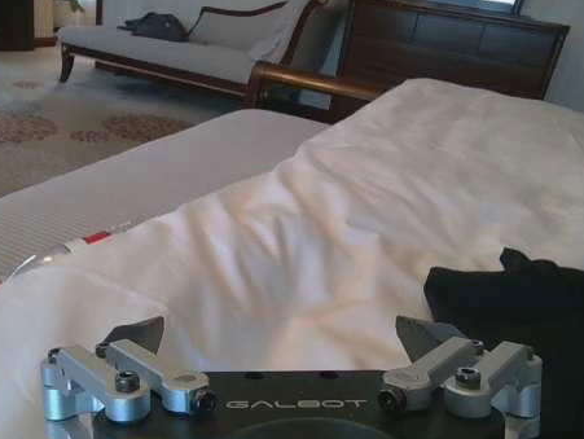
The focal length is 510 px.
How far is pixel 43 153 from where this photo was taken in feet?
6.92

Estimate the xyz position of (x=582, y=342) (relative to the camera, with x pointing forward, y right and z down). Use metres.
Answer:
(0.292, 0.158, 0.067)

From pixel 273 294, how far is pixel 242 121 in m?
1.17

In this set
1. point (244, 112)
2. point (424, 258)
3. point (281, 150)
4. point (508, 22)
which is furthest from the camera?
point (508, 22)

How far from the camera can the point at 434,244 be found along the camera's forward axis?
1.621 feet

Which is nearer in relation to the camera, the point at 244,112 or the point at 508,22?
the point at 244,112

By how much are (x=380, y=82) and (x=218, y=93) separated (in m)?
1.15

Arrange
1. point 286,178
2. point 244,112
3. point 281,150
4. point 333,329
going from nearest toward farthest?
point 333,329
point 286,178
point 281,150
point 244,112

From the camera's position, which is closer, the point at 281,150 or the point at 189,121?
the point at 281,150

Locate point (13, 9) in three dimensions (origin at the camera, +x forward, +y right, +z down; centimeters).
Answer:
(381.9, -219.6, -165.7)

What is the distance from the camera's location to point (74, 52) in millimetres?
3166

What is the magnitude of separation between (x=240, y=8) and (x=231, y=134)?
245.1 cm

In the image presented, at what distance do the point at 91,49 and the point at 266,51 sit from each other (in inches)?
44.77

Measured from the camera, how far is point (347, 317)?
0.34 m

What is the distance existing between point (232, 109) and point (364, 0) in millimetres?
1063

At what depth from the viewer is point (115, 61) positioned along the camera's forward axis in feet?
10.14

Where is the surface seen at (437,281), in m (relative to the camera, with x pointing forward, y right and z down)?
(0.371, 0.102, 0.044)

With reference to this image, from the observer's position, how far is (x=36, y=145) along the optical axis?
2.19 metres

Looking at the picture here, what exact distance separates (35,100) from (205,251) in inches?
113.50

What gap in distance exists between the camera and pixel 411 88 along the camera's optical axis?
1366 millimetres

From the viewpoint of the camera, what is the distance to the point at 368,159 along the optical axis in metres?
0.66

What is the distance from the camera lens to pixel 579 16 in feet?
9.51

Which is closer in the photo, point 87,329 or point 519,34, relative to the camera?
point 87,329
